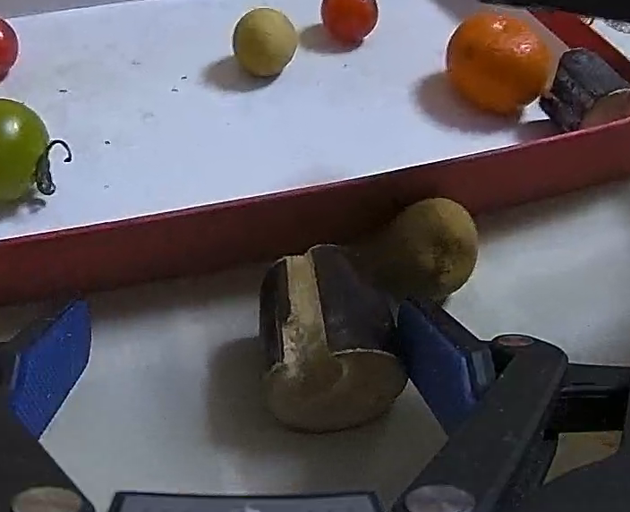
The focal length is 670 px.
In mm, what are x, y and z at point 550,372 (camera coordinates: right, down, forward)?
(34, 18, 93)

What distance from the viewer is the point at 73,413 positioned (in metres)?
0.157

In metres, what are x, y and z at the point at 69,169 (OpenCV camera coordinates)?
(-0.085, -0.029, 0.220)

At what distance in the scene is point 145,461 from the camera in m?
0.151

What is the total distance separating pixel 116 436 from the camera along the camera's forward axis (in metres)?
0.155

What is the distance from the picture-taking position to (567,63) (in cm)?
24.3

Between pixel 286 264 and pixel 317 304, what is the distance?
0.046 ft

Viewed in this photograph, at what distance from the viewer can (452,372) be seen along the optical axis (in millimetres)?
110

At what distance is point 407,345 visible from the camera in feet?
0.446

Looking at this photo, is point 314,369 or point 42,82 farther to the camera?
point 42,82

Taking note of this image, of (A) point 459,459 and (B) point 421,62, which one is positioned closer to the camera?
(A) point 459,459

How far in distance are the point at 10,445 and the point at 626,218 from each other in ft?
0.718

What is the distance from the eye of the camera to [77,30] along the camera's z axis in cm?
28.4

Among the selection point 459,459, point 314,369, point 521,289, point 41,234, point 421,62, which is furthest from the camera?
point 421,62

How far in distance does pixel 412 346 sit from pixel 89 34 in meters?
0.226

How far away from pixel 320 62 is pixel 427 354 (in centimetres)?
18.8

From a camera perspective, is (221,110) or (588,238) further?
(221,110)

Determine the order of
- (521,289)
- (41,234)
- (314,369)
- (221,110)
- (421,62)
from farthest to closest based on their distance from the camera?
(421,62), (221,110), (521,289), (41,234), (314,369)

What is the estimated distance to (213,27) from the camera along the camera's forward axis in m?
0.294

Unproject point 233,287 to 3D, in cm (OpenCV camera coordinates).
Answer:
(-2.3, 0.9, 19.1)

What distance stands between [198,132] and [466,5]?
17.7 cm

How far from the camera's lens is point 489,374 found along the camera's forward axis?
10.3 centimetres

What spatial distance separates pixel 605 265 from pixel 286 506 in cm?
17.6
